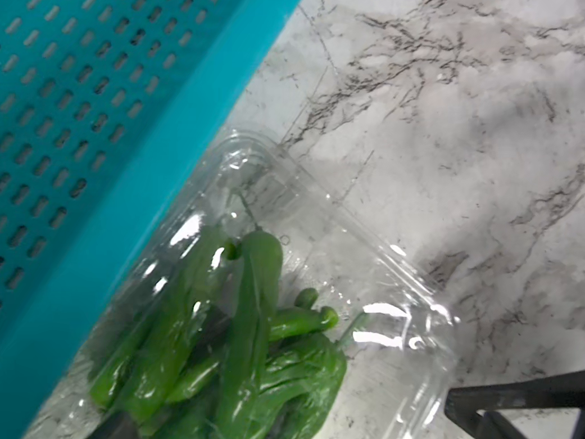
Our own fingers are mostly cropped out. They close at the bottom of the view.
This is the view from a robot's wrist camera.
Left or right: where is the peppers at pixel 244,338 relative to the jaws? left
Tell me how much farther the gripper must advance to line up with the peppers at pixel 244,338. 5 cm
